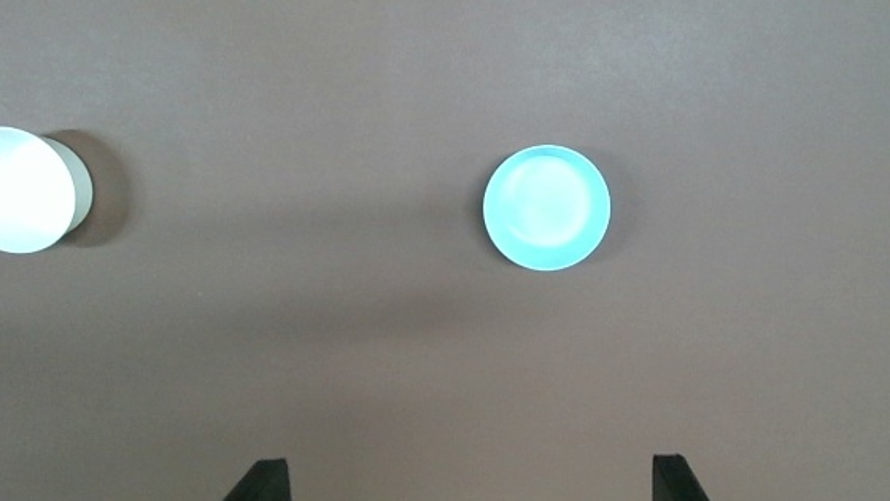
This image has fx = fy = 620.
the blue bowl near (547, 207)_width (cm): 12
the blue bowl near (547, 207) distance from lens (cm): 62
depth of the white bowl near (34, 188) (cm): 57
